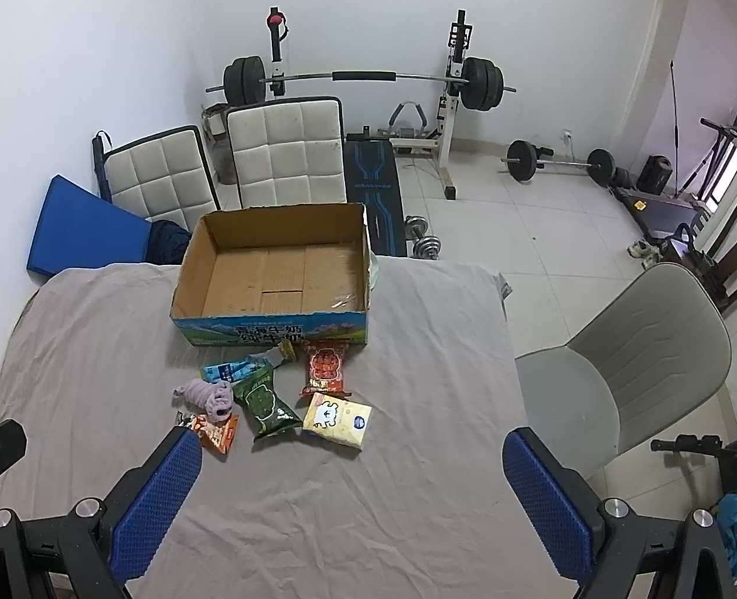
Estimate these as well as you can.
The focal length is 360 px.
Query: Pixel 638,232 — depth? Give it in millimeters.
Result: approximately 1968 mm
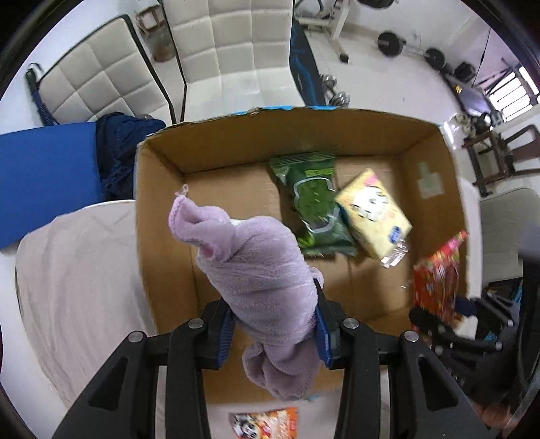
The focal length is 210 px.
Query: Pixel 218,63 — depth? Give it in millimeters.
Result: approximately 510 mm
